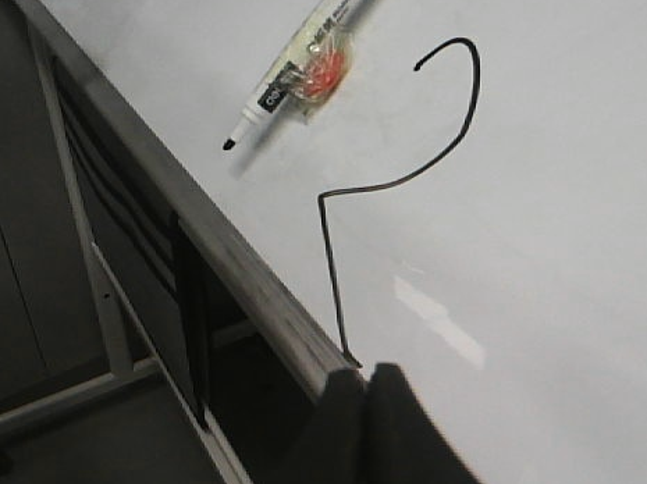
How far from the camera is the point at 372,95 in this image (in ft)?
1.111

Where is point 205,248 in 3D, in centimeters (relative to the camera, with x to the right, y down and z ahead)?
(-6.4, 0.3, 37.6)

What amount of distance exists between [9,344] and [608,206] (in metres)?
1.156

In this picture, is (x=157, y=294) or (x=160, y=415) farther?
(x=160, y=415)

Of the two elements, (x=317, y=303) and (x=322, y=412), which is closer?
(x=322, y=412)

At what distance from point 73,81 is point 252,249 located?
11.23 inches

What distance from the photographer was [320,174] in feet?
1.123

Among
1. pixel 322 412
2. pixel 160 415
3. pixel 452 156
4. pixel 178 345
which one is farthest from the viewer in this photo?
pixel 160 415

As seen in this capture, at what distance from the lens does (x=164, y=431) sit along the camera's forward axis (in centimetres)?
126.1

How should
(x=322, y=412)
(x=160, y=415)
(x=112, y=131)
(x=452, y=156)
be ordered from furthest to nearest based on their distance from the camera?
1. (x=160, y=415)
2. (x=112, y=131)
3. (x=452, y=156)
4. (x=322, y=412)

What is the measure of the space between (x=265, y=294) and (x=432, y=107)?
4.67 inches

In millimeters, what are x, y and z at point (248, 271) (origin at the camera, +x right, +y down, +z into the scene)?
(-37, 15, 344)

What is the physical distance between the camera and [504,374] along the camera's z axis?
0.811ft

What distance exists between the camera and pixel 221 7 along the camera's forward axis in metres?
0.456

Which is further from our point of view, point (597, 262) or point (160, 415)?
point (160, 415)

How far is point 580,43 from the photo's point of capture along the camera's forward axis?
0.272 meters

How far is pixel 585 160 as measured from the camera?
0.254 m

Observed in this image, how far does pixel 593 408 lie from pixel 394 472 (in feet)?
0.549

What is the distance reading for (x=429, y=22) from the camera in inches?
12.99

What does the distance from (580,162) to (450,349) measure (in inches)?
3.47

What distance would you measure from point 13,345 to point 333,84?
40.49 inches

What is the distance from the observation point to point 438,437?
8.6cm

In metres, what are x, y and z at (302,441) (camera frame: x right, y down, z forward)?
(-0.003, 0.025, 0.088)
